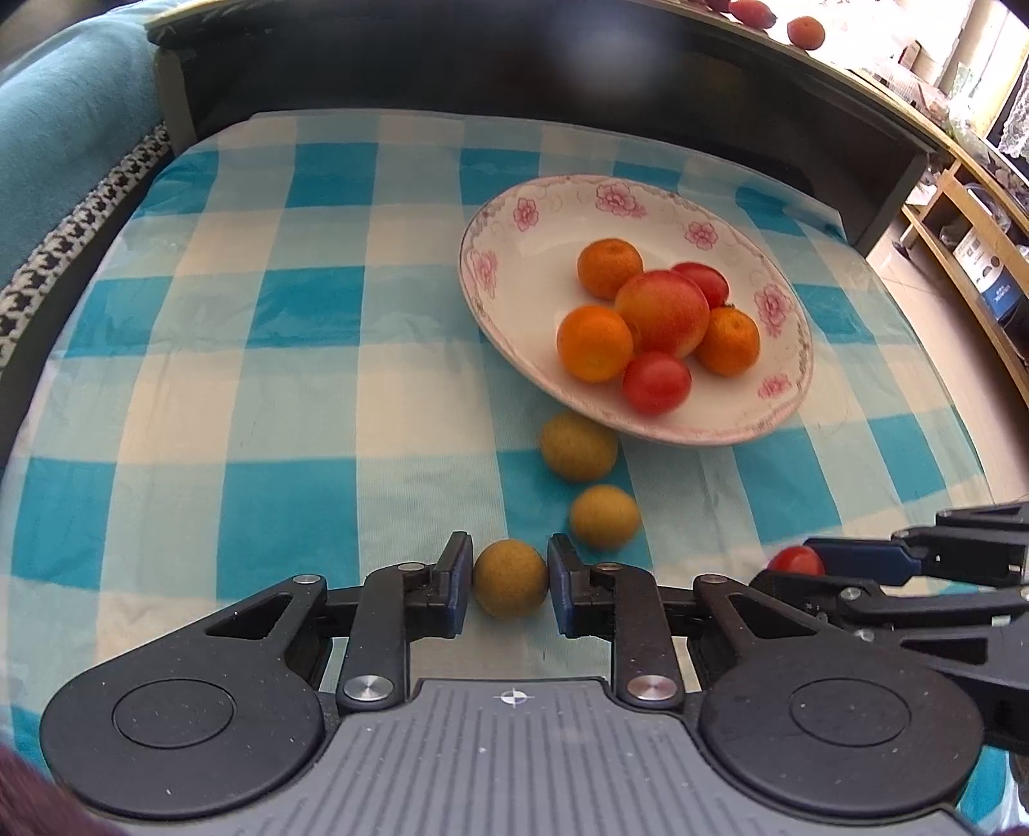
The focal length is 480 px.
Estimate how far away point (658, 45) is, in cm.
22.7
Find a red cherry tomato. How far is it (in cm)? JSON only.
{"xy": [655, 384], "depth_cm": 18.9}
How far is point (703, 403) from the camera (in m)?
0.213
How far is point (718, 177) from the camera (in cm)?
31.6
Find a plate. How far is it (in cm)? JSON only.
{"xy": [523, 242], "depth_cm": 24.3}
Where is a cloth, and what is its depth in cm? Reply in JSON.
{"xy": [273, 387], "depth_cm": 19.1}
